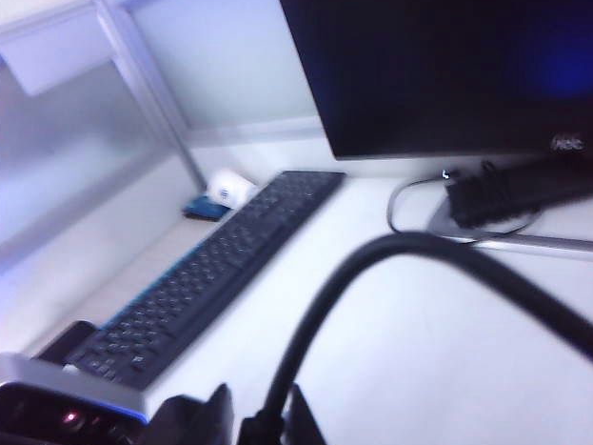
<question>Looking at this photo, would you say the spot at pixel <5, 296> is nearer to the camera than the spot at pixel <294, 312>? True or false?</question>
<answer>false</answer>
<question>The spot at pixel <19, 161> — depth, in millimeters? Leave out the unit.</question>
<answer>716</answer>
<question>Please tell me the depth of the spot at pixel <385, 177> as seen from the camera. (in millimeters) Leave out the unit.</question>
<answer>658</answer>
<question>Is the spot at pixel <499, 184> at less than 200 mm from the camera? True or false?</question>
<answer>false</answer>
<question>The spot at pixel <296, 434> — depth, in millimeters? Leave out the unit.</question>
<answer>78</answer>
